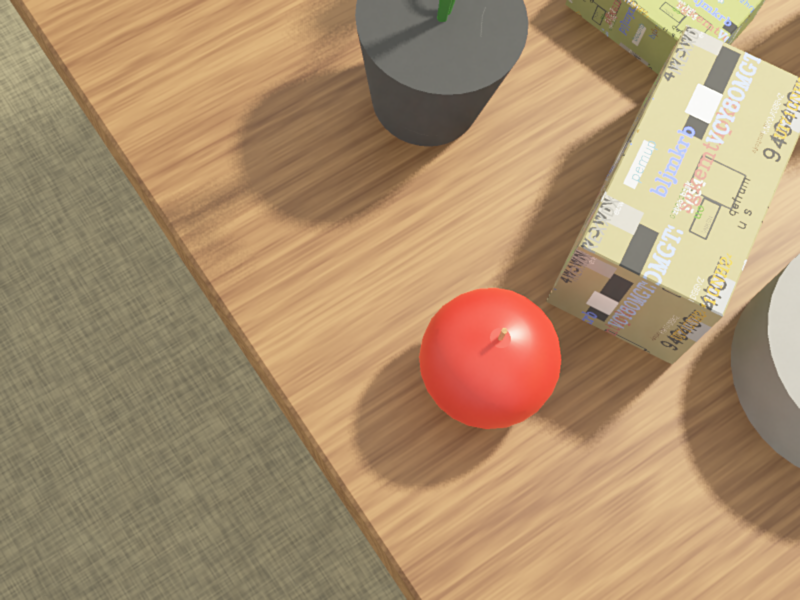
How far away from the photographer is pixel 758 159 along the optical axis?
1.730 ft

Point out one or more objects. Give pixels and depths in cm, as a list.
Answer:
- box (683, 198): 51.7 cm

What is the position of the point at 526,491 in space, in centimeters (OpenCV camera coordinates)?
(5.9, 9.0, 53.8)

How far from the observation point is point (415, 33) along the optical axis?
1.752 feet

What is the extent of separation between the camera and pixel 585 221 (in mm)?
583

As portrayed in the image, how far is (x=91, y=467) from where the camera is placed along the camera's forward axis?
1.168 metres

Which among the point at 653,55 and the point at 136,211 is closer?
the point at 653,55

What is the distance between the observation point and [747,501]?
1.791 ft

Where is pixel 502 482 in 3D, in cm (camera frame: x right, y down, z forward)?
(4.8, 8.6, 53.9)

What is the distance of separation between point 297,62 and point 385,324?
15.3cm

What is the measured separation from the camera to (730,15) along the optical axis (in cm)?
60.0

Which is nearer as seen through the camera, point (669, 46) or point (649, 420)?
point (649, 420)

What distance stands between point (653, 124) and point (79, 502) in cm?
81.6

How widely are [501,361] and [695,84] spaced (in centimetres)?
16.4

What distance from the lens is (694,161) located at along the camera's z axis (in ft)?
1.719

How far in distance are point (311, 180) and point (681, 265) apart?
0.631 ft

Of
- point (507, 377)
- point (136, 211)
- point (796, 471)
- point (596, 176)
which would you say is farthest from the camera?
point (136, 211)

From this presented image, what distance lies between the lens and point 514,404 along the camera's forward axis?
50.4 centimetres
